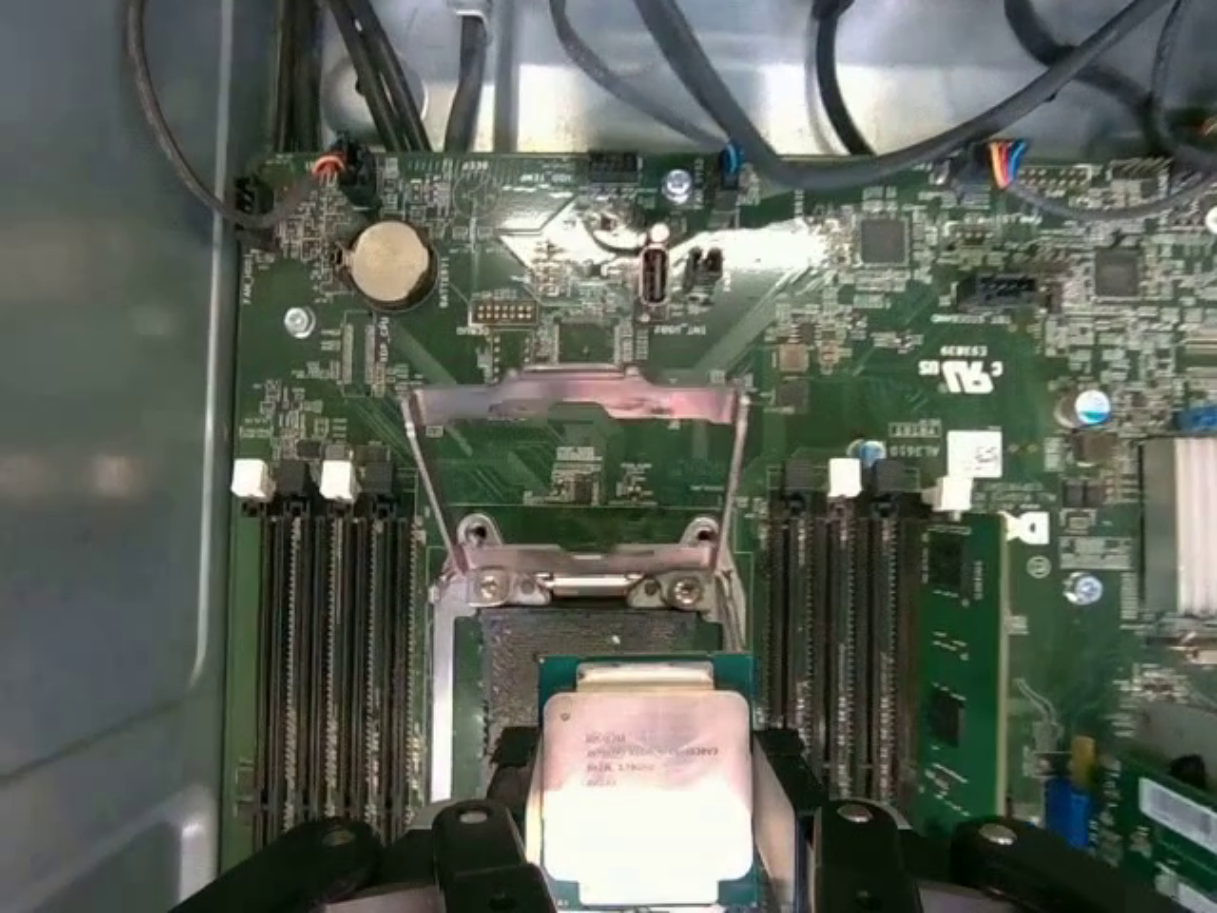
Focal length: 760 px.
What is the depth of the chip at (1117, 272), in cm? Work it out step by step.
Real size: about 1.2 cm
Opposite edges: (1117, 250), (1117, 297)
Apparent size = 297 - 250 = 47 px
Depth = focal length * real size / apparent size = 760 * 1.2 / 47 = 19.4 cm
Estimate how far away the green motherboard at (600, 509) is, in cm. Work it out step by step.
Real size: about 22.1 cm
Opposite edges: (234, 509), (1139, 509)
Apparent size = 1139 - 234 = 905 px
Depth = focal length * real size / apparent size = 760 * 22.1 / 905 = 18.6 cm
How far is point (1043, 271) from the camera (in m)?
0.185
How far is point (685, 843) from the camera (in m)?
0.155
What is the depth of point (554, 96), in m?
0.205
